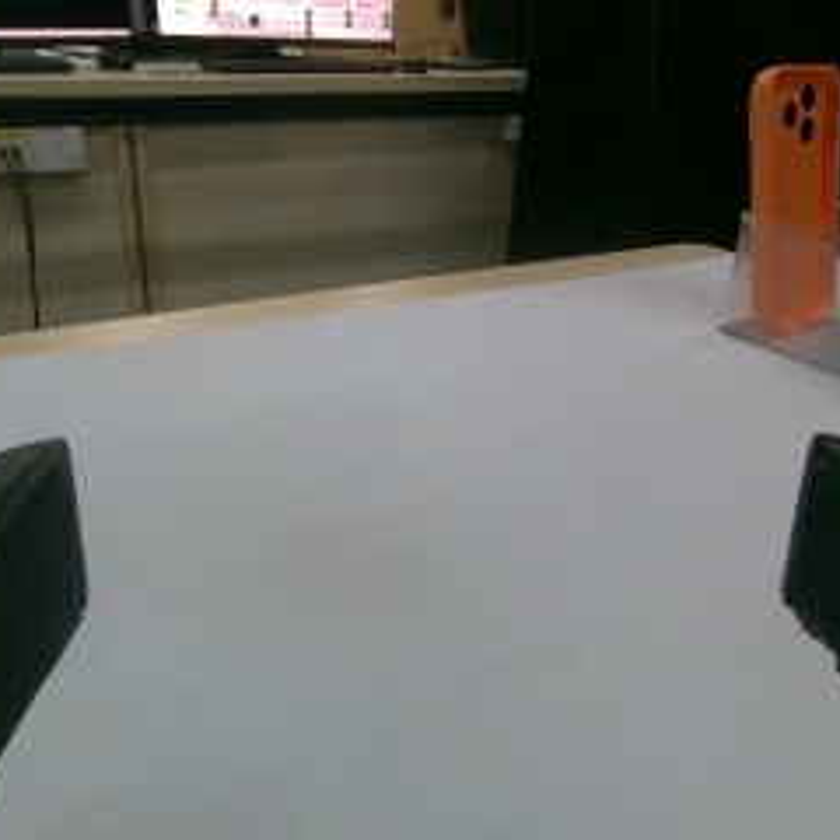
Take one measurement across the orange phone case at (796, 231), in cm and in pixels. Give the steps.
Real size ≈ 15.2 cm
Opposite edges: (796, 68), (796, 327)
Size in pixels = 327 - 68 = 259 px
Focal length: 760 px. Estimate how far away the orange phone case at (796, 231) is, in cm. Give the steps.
Depth = focal length · real size / size in pixels = 760 · 15.2 / 259 = 44.6 cm
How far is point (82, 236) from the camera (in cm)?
141.7
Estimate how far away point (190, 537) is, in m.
0.27
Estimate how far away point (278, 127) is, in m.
1.53
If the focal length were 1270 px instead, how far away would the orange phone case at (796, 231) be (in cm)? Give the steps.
Depth = focal length · real size / size in pixels = 1270 · 15.2 / 259 = 74.5 cm
